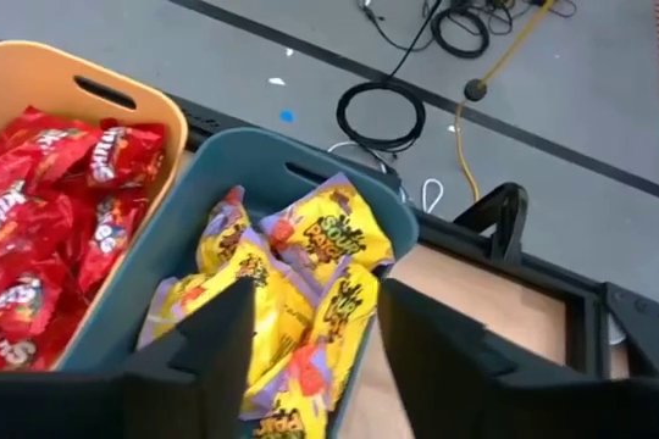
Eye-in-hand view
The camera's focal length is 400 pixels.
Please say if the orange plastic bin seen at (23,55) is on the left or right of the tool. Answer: left
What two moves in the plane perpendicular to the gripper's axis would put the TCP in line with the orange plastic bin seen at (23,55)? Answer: 0.178 metres to the left / 0.067 metres up
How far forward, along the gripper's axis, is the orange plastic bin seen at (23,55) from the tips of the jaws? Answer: 0.180 metres
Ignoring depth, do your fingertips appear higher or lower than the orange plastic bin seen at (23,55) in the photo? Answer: lower
